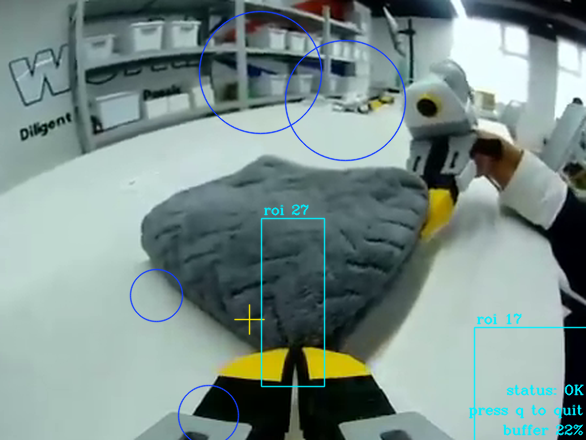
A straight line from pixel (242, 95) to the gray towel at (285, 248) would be 262 cm long.
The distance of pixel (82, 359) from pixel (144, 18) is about 298 cm.
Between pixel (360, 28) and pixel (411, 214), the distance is 512 cm.
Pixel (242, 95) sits 243 cm from the camera.
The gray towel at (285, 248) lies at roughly 15 cm from the camera.
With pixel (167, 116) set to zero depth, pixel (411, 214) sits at -193 cm.
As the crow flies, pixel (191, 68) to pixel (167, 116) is 84 cm.
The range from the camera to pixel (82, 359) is 13 cm.
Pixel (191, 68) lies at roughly 252 cm from the camera.
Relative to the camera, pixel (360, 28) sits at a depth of 388 cm.
